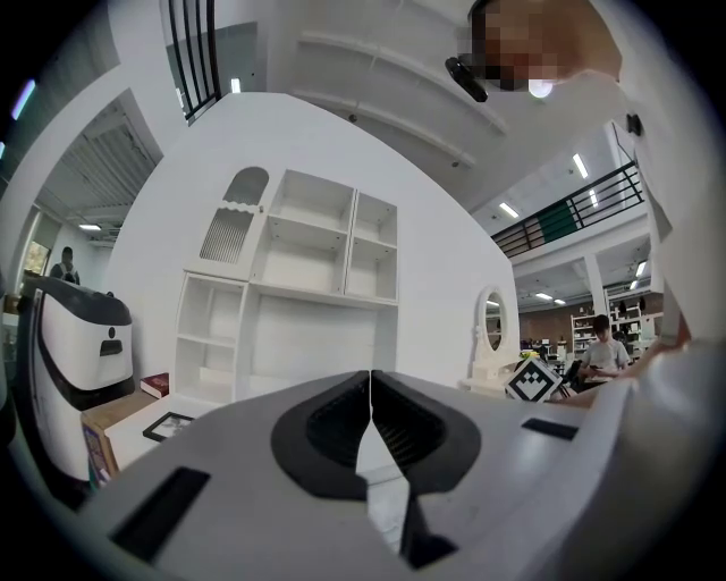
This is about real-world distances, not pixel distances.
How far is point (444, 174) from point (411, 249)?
492.4 cm

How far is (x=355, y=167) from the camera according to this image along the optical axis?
126.1 cm

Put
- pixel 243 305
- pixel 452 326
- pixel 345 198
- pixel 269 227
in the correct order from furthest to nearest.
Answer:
pixel 452 326
pixel 345 198
pixel 269 227
pixel 243 305

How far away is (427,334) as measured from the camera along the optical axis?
3.779ft

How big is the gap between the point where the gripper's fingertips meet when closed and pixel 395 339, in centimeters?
77.1

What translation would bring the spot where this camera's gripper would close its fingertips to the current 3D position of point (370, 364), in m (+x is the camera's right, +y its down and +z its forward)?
(0.016, 0.415, 0.887)

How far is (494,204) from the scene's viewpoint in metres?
4.510

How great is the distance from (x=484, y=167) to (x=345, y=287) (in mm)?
6079

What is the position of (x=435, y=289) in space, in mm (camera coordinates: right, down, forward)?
(526, 10, 1259)

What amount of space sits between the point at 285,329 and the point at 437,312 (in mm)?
1039

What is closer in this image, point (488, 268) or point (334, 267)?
point (334, 267)

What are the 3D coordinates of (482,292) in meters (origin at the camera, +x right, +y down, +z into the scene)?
(1.103, 0.034, 1.445)

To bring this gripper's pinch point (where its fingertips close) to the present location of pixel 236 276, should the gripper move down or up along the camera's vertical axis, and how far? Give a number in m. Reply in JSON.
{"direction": "up", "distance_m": 0.102}

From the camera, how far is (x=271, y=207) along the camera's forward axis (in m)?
0.704

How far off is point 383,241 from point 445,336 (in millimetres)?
841

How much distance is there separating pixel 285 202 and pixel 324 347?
93.2cm

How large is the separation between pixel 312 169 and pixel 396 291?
109.4cm

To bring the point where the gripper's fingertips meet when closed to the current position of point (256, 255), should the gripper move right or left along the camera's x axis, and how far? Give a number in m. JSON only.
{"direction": "left", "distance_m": 0.480}

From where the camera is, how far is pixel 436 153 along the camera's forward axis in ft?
12.999

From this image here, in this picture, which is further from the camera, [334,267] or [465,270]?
[465,270]

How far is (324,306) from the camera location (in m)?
0.984

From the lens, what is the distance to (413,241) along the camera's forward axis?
127.9cm

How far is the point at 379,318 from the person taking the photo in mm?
1025

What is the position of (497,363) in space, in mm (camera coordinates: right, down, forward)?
(1138, 654, 1205)

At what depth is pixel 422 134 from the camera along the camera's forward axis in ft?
11.760

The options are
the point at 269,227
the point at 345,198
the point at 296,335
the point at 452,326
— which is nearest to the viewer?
the point at 269,227
